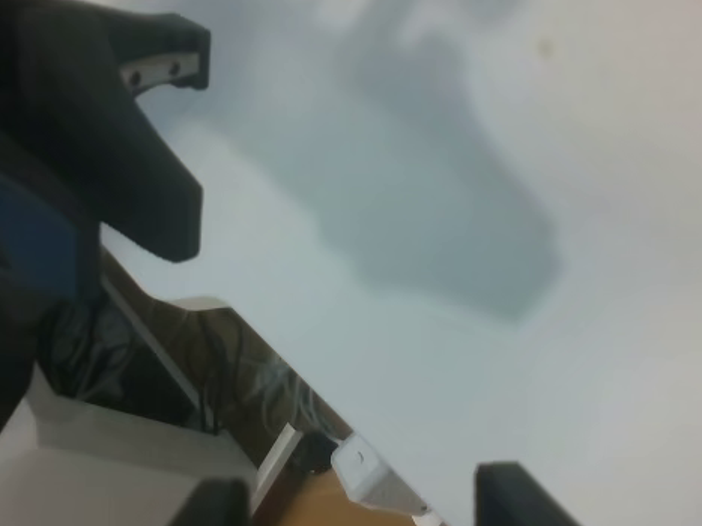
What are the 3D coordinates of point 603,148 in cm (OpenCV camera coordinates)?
(8.2, -3.7, 30.1)

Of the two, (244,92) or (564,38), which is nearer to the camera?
(564,38)

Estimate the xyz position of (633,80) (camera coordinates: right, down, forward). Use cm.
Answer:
(9.2, -5.9, 30.3)

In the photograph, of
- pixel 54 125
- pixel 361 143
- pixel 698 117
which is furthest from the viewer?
pixel 361 143

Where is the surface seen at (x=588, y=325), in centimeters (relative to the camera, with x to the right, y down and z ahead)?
(7.3, 1.9, 28.4)

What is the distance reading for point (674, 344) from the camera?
26.4cm

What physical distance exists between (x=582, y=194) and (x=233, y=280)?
178 millimetres

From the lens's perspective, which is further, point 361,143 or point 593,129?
point 361,143

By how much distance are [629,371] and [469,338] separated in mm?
61

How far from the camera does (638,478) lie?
25.9 cm

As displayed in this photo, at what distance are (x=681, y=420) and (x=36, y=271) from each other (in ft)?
0.57

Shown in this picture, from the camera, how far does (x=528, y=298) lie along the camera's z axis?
303 millimetres

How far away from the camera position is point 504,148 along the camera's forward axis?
331mm

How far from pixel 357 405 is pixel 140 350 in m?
1.39

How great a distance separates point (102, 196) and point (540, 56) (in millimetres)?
193

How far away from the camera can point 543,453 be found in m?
0.28

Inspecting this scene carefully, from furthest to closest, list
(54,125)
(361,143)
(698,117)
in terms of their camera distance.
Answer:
(361,143)
(698,117)
(54,125)

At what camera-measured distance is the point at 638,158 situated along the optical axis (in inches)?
11.45

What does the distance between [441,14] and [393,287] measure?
11.4 cm

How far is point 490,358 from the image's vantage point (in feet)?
1.00

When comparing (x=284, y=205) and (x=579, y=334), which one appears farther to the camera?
(x=284, y=205)

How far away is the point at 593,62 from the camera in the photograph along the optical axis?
1.038 feet

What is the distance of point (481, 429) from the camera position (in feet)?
0.98
